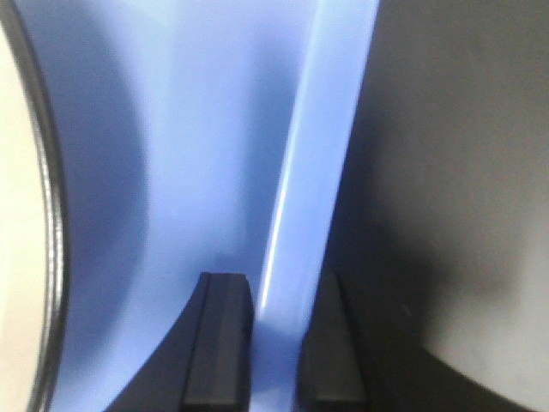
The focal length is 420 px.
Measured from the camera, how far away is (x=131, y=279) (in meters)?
0.133

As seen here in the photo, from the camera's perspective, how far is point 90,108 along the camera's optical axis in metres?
0.132

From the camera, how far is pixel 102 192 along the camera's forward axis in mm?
133

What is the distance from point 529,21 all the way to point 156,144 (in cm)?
11.6

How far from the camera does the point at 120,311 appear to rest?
0.438 feet

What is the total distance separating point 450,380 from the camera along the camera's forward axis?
6.7cm

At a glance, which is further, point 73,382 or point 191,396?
point 73,382

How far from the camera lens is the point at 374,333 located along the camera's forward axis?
0.261 feet

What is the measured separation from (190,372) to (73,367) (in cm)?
8.0

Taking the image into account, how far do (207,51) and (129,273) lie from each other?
2.87 inches

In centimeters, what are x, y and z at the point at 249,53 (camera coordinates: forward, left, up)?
(13.1, 0.8, 4.2)

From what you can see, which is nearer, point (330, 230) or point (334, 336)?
point (334, 336)

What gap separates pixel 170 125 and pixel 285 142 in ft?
0.119

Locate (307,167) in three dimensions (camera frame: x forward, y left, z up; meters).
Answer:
(0.097, -0.008, 0.005)

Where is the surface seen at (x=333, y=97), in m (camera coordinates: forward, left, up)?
(0.097, -0.013, 0.021)

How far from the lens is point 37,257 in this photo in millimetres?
118

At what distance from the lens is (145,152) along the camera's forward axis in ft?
0.437

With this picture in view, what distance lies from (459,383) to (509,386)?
0.082 metres

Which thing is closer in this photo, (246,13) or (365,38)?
(365,38)

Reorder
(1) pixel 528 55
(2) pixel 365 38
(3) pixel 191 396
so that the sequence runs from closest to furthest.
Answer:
(3) pixel 191 396, (2) pixel 365 38, (1) pixel 528 55

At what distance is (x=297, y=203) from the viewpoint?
9.7 cm

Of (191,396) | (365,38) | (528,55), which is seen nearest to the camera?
(191,396)

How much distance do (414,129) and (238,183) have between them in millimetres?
57
